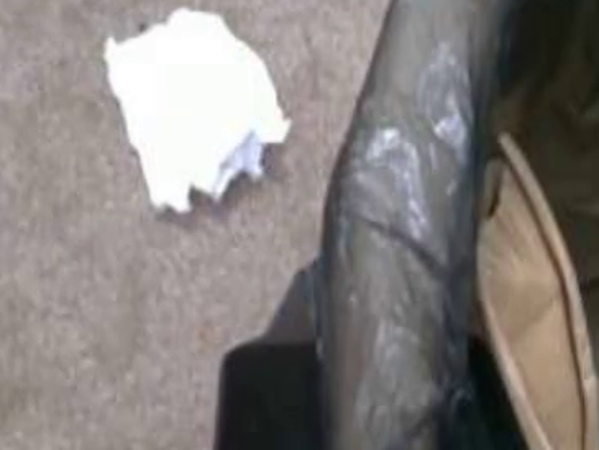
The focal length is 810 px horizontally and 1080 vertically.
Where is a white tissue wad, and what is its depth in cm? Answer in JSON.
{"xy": [189, 84], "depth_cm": 48.9}
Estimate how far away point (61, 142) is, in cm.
48.7
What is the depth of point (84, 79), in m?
0.506
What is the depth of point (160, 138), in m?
0.479
